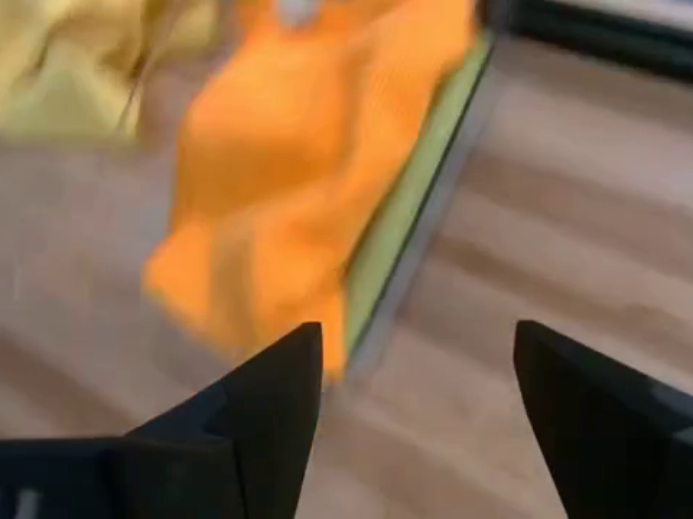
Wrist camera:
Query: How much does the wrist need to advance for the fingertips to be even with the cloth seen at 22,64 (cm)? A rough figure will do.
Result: 29cm.
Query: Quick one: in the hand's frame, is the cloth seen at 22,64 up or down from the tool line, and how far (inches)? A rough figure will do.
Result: The gripper should go 3in up.
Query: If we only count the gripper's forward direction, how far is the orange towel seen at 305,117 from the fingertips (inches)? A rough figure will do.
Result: Something like 5in.
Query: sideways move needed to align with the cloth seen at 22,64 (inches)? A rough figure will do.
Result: Should be 11in left.
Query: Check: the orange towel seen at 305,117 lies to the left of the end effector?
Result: yes
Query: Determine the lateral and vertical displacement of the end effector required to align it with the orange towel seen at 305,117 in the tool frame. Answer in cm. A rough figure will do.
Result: The gripper should go 5cm left and 4cm up.
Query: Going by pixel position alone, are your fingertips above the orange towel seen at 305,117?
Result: No.
